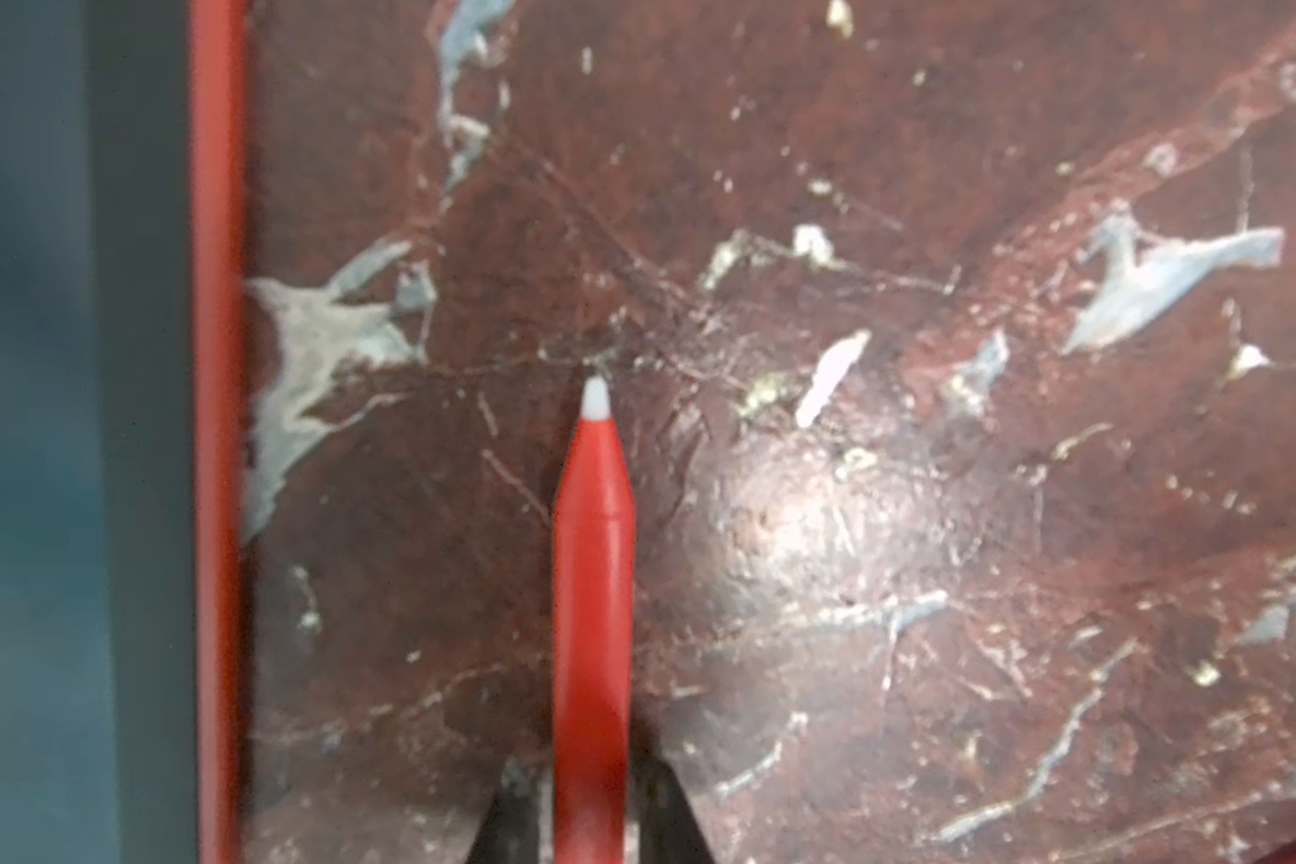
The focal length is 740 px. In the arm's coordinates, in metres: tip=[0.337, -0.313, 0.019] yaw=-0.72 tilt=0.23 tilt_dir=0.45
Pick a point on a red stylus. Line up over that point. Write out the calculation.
Red stylus: at (592, 513)
Spot straight below the gripper: (587, 792)
Error right in the picture ≈ 0.000 m
Error up in the picture ≈ 0.039 m
Picture right, in the arm's axes = (cos(yaw), sin(yaw)) = (cos(-0.72), sin(-0.72)) = (0.752, -0.659)
Picture up, in the arm's axes = (-sin(yaw), cos(yaw)) = (0.659, 0.752)
Move = error right × picture right + error up × picture up = 0.000 × (0.752, -0.659) + 0.039 × (0.659, 0.752) = (0.026, 0.029) m
New position = tip + move = (0.337, -0.313) + (0.026, 0.029) = (0.363, -0.284) m
Distance to move = √(0.026² + 0.029²) = 0.039 m
Lined up already (within 0.02 m)? 0.039 ≥ 0.02, so no
